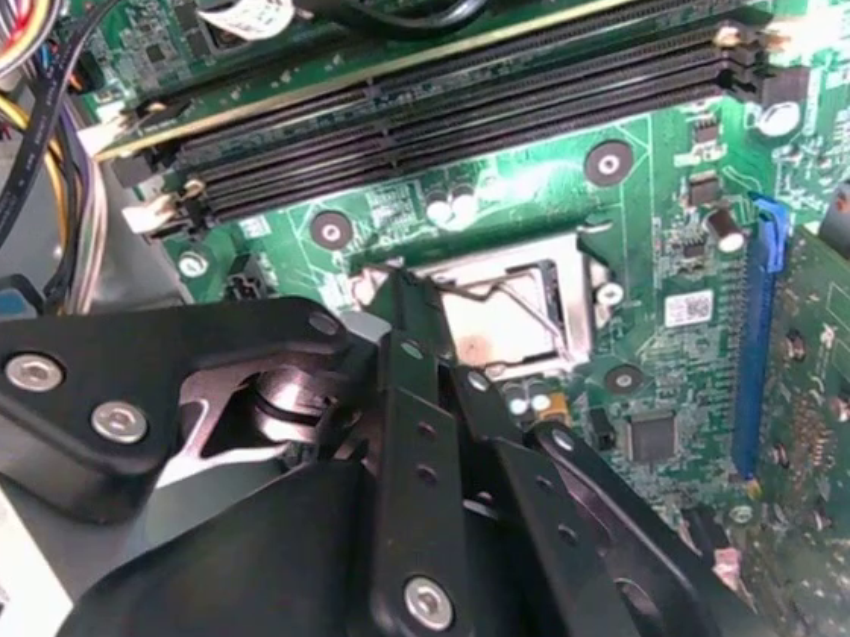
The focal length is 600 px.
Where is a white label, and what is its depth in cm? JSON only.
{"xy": [692, 308], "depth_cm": 17.9}
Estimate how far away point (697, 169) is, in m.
0.15
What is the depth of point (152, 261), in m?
0.20
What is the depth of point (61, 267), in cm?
16.4
